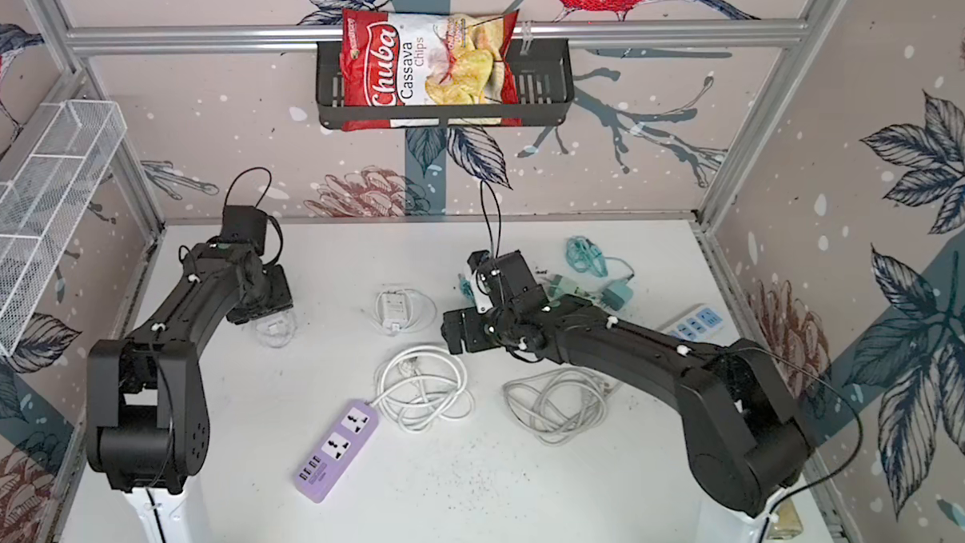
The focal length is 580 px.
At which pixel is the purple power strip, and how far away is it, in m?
(336, 453), 0.880 m
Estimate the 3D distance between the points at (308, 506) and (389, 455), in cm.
14.2
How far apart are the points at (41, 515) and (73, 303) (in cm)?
33.8
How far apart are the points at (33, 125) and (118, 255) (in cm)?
36.7
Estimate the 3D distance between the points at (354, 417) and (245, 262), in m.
0.333
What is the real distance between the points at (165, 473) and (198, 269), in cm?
23.7
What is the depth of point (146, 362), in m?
0.551
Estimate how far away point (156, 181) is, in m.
1.217
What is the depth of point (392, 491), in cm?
87.1
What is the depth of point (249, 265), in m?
0.725
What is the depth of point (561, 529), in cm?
83.5
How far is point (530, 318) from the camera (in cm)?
70.4
